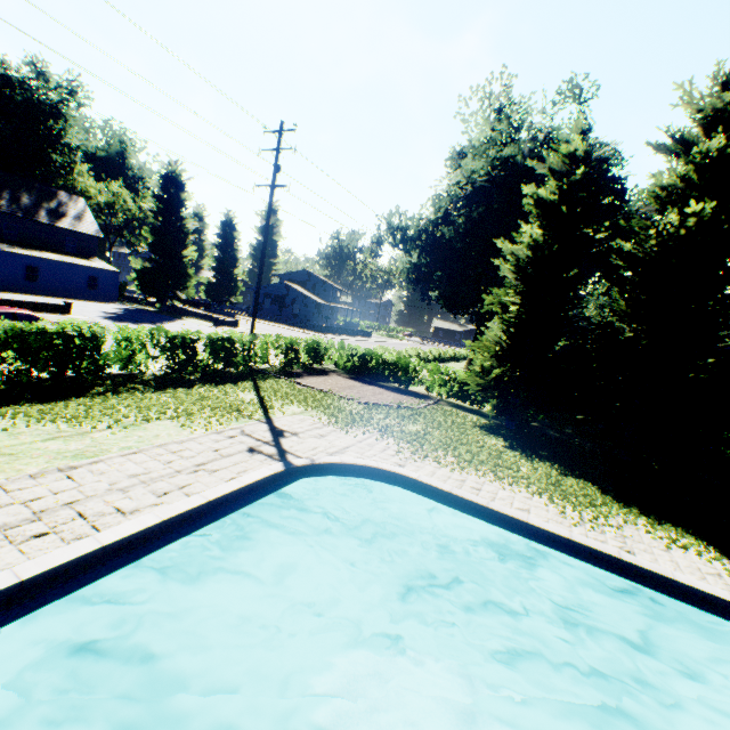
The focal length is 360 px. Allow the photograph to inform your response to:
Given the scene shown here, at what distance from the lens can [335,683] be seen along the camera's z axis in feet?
21.5

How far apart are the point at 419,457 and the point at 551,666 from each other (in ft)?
16.7

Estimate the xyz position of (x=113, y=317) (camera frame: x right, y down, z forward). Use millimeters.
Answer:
(-19165, -3607, 27812)

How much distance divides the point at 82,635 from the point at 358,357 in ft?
57.3

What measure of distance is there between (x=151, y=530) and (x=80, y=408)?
18.5ft

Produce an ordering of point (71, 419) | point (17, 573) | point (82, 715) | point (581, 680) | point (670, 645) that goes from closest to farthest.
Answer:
1. point (17, 573)
2. point (82, 715)
3. point (670, 645)
4. point (581, 680)
5. point (71, 419)

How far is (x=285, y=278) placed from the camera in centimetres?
6981

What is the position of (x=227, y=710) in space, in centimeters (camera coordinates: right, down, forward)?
(-222, 556, 588)

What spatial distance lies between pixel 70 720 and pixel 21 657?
161cm

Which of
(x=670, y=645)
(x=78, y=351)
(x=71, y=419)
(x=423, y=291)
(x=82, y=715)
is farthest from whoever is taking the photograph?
(x=423, y=291)

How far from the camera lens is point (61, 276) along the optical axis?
3575cm

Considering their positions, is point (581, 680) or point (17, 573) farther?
point (581, 680)

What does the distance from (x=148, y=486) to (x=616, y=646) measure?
9.32m

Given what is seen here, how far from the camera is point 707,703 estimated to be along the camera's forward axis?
21.2ft

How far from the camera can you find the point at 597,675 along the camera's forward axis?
7.24 m

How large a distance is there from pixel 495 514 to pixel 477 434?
229 inches

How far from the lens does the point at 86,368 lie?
1158cm

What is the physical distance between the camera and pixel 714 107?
11.9 metres

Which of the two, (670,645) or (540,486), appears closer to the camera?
(670,645)

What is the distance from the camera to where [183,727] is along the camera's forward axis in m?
5.56

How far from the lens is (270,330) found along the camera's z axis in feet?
140

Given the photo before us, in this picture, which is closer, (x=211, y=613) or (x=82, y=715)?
(x=82, y=715)

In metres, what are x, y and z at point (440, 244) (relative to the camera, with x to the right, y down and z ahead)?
(6.69, -10.61, 32.19)
